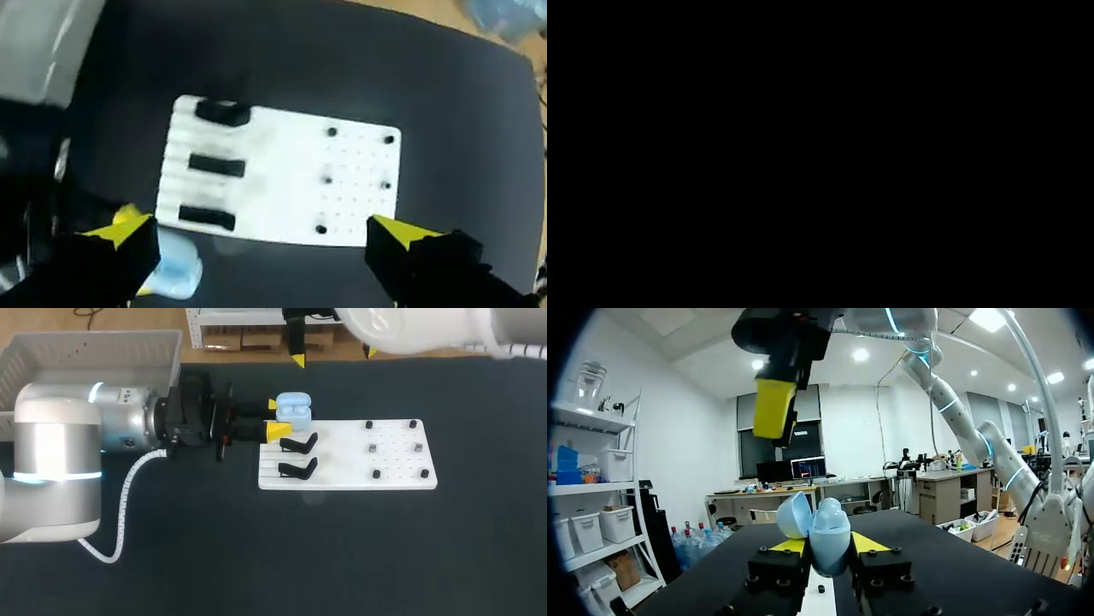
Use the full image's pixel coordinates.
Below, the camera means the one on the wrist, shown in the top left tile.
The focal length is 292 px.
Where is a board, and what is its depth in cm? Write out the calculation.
Location: (305, 184)
Edges: (269, 241), (289, 112)
Apparent size = √((289 - 269)² + (241 - 112)²) = 131 px
Real size ≈ 15.9 cm
Distance = focal length × real size / apparent size = 292 × 15.9 / 131 = 35.4 cm
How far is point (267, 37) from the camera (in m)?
0.391
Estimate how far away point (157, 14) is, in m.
0.389
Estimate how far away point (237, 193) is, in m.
0.333
